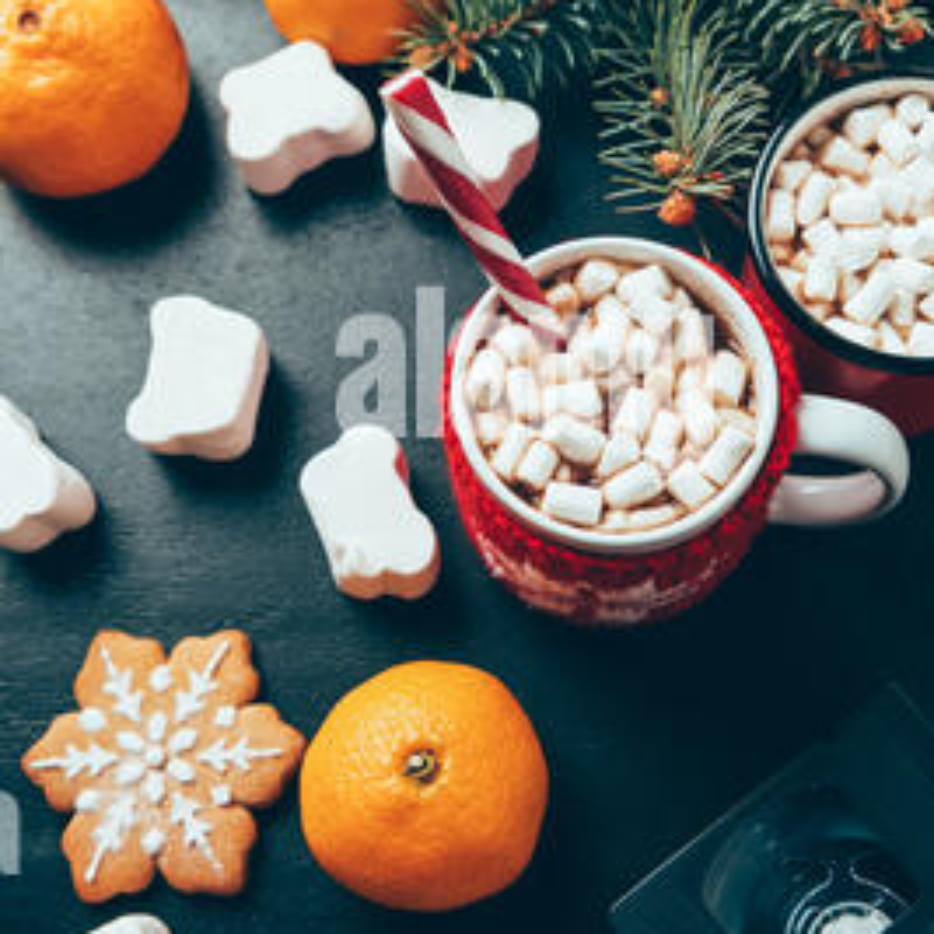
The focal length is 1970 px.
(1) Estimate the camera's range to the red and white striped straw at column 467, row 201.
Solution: ~0.484 m
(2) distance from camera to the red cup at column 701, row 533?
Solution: ~0.498 m
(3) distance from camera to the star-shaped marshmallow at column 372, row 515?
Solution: ~0.579 m
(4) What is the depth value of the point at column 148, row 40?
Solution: ~0.579 m
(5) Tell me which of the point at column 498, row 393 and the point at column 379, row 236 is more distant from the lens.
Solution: The point at column 379, row 236
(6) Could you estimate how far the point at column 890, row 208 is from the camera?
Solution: ~0.545 m
